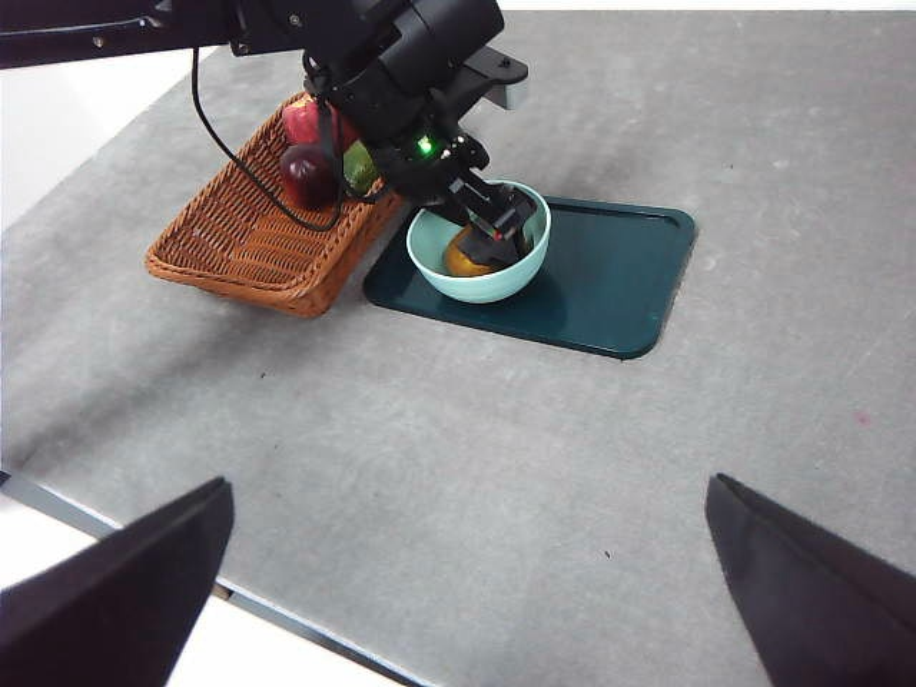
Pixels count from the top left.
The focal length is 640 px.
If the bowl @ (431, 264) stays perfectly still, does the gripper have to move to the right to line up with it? no
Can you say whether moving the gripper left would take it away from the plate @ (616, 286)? yes
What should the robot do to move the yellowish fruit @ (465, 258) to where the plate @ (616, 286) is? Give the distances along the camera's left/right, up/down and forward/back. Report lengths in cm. 12.3 cm right, 2.4 cm down, 0.2 cm back
